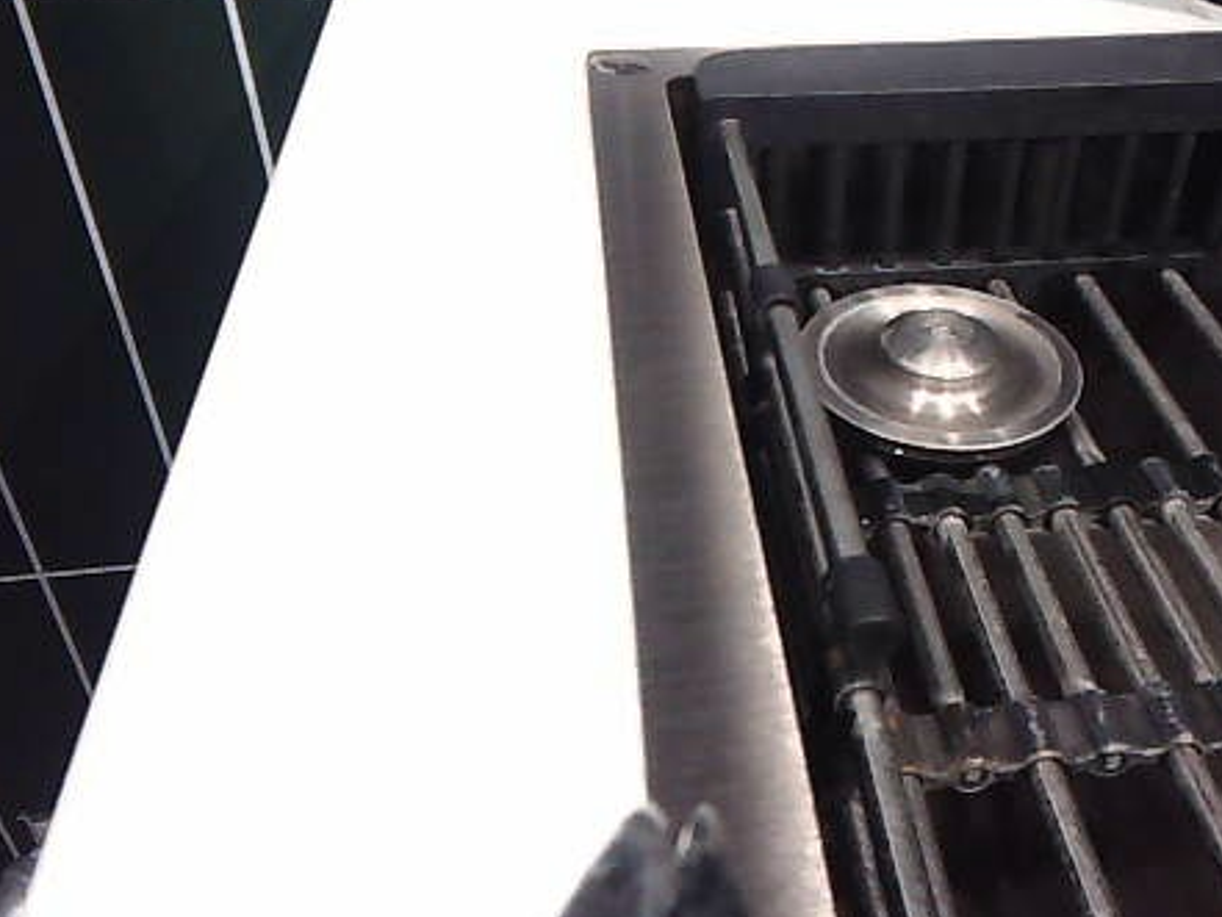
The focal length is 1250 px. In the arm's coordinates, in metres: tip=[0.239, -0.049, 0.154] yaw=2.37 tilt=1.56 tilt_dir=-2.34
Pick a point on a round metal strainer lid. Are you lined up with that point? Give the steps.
Round metal strainer lid: at (937, 369)
Where the gripper would land, going straight down: below the picture
Gap right in the picture ≈ 0.049 m
Gap up in the picture ≈ 0.254 m
Picture right, in the arm's axes = (cos(yaw), sin(yaw)) = (cos(2.37), sin(2.37)) = (-0.717, 0.697)
Picture up, in the arm's axes = (-sin(yaw), cos(yaw)) = (-0.697, -0.717)
Move = gap right × picture right + gap up × picture up = 0.049 × (-0.717, 0.697) + 0.254 × (-0.697, -0.717) = (-0.212, -0.148) m
Target = tip + move = (0.239, -0.049) + (-0.212, -0.148) = (0.027, -0.197) m
Distance to move = √((-0.212)² + (-0.148)²) = 0.259 m
Lined up (within 0.02 m)? 0.259 ≥ 0.02, so no
